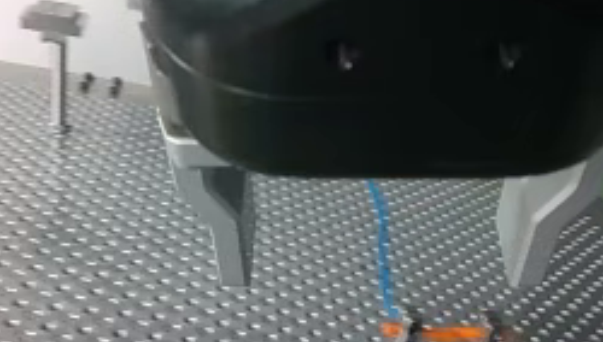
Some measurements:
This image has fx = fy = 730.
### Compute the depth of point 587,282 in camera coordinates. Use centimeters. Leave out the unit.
59.8

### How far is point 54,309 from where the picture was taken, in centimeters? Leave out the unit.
44.6

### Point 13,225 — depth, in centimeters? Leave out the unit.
52.0

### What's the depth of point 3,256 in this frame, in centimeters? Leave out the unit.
48.3

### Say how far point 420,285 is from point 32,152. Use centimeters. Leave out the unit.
34.1

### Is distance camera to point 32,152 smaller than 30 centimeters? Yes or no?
no

